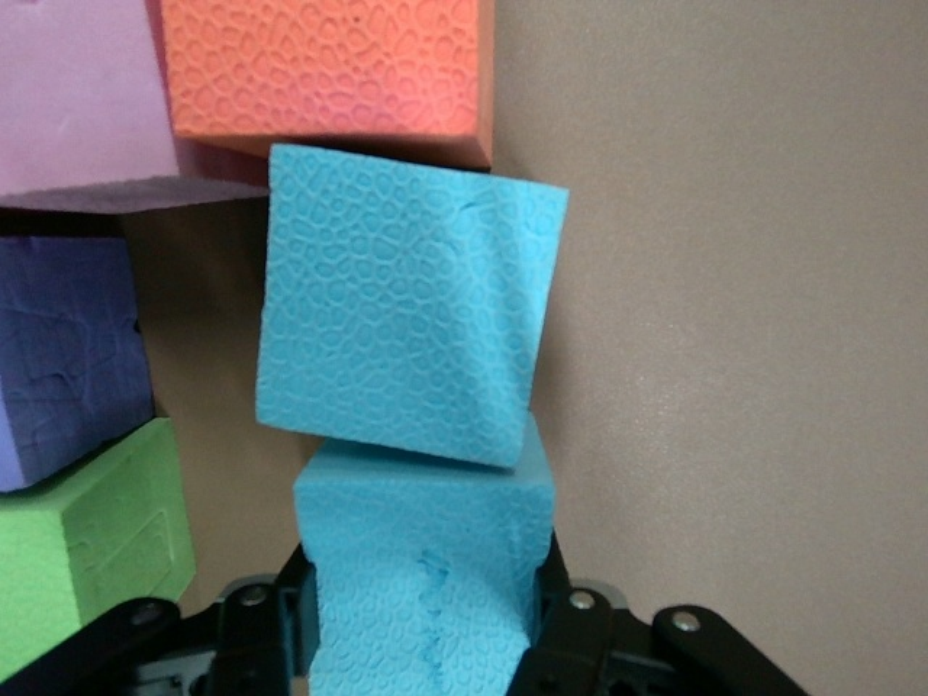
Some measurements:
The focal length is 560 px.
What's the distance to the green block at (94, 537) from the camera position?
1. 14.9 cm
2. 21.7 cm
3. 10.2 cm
1
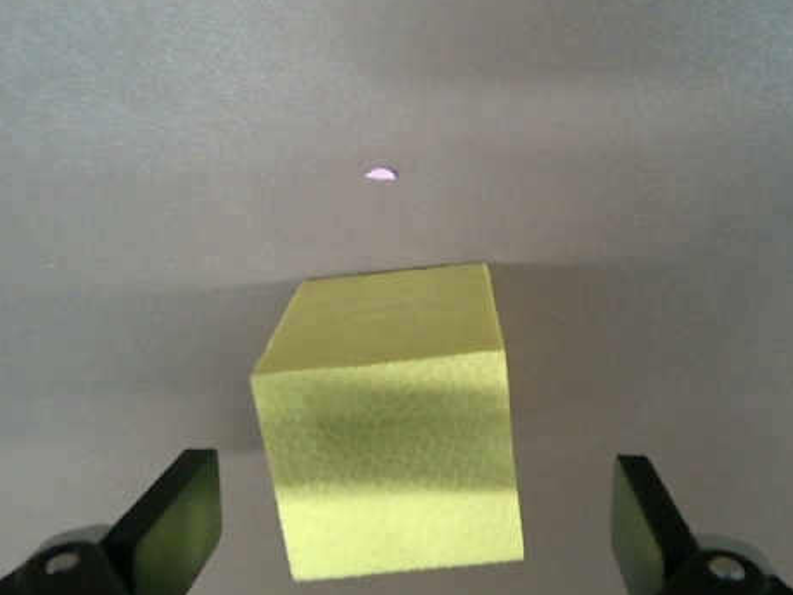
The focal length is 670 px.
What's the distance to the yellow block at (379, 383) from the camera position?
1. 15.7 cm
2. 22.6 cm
1
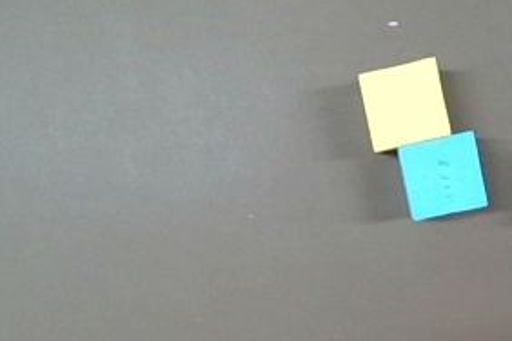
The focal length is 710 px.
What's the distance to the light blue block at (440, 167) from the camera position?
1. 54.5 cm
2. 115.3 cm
1
